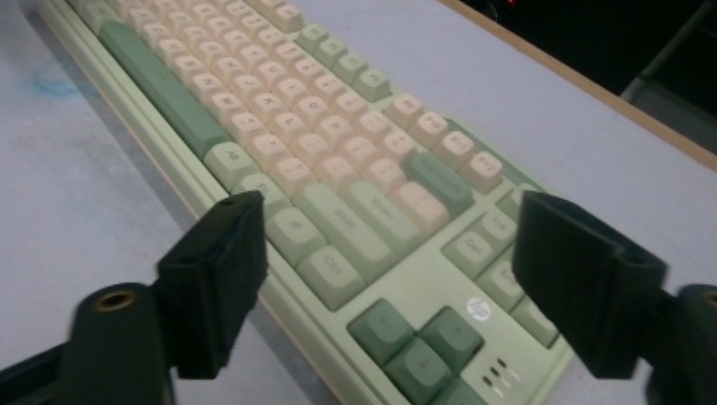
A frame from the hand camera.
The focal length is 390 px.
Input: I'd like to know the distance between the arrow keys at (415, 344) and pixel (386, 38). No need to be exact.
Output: Estimated: 12 inches.
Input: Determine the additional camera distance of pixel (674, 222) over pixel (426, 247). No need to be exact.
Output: Looks like 4 inches.
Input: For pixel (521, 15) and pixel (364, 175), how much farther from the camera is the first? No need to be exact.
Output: by 61 inches
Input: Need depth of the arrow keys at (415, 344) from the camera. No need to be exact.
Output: 5 inches or so.
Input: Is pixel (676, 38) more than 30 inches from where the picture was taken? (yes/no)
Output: Yes
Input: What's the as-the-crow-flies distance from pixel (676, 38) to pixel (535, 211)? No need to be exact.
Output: They're about 64 inches apart.
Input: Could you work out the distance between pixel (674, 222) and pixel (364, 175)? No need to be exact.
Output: The distance is about 10 inches.
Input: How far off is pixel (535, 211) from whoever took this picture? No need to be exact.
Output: The depth is 4 inches.
